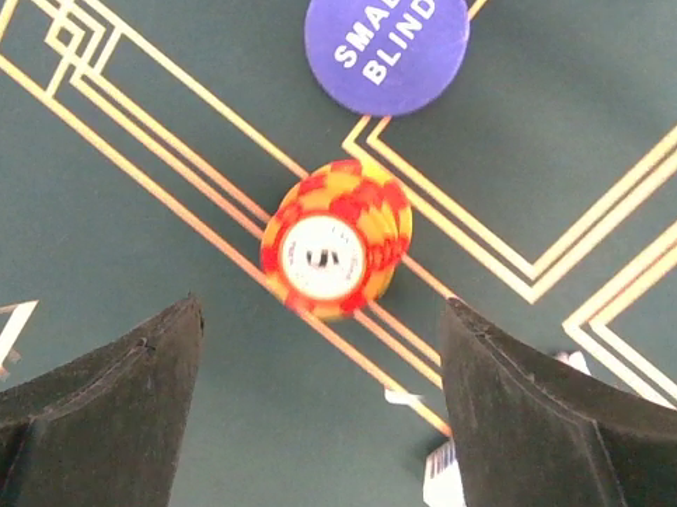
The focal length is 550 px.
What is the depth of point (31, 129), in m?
0.203
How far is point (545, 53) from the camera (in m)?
0.155
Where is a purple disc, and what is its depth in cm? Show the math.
Position in the image: (386, 28)
Endpoints: (304, 30), (468, 30)
Size in pixels = 468 − 304 = 164 px
Physical size ≈ 4.8 cm
Distance = focal length × physical size ÷ size in pixels = 550 × 4.8 ÷ 164 = 16.1 cm
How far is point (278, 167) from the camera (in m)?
0.184
